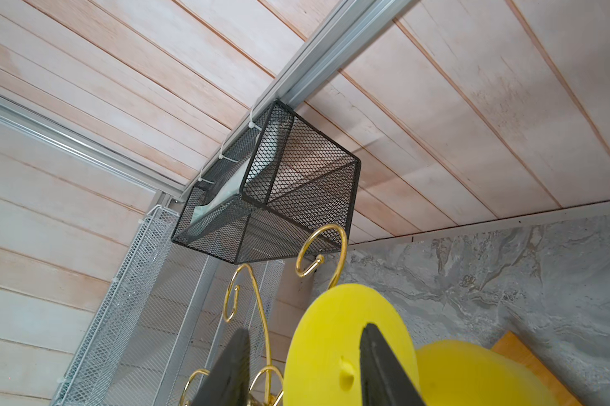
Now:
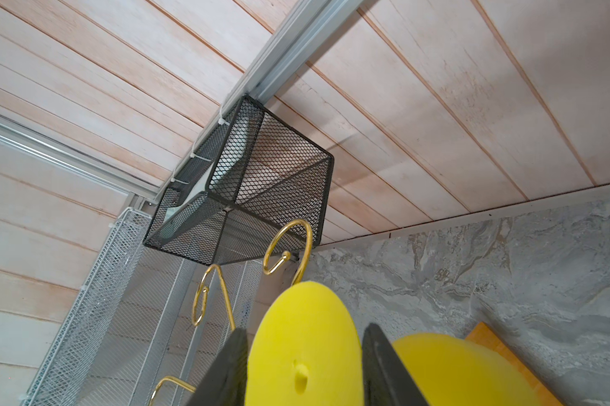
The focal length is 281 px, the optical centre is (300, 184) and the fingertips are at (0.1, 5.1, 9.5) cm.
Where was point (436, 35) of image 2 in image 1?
[470, 41]
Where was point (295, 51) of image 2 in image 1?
[328, 58]
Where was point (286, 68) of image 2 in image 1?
[318, 75]
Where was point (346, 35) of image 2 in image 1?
[378, 41]
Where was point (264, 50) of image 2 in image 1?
[297, 57]
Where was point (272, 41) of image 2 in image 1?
[305, 49]
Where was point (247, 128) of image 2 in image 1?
[278, 133]
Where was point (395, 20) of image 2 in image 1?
[428, 26]
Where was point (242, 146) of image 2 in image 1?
[273, 150]
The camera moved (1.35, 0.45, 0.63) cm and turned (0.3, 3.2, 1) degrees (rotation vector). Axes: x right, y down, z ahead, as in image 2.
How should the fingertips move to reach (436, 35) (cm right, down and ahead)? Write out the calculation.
In image 1: (470, 41)
Lens distortion: small, but non-square pixels can throw off triangulation
Depth by eye ≈ 25.3 cm
Right of the camera ≈ 12.3 cm
Down from the camera ≈ -12.5 cm
From the fingertips = (right, down, depth) - fingertips = (12.3, -12.5, 25.3) - (0.1, 5.1, 9.5) = (12.2, -17.6, 15.8) cm
Between the fingers? no
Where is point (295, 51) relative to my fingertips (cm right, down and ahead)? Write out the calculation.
In image 1: (328, 58)
Lens distortion: small
Without the rotation = (328, 58) rotated by (-0.3, -3.2, -1) degrees = (310, 60)
Parallax in x = 310 - 295 = 15 px
Pixels from centre = 310 - 300 = 10 px
Depth = (focal length · move right - pixels from centre · move ahead) / parallax = (281 · 1.35 - 10 · 0.63) / 15 = (379.35 - 6.3) / 15 = 373.05 / 15 = 24.9 cm
Right of the camera ≈ -0.4 cm
Down from the camera ≈ -11.0 cm
From the fingertips = (right, down, depth) - fingertips = (-0.4, -11.0, 24.9) - (0.1, 5.1, 9.5) = (-0.5, -16.1, 15.4) cm
Between the fingers? no
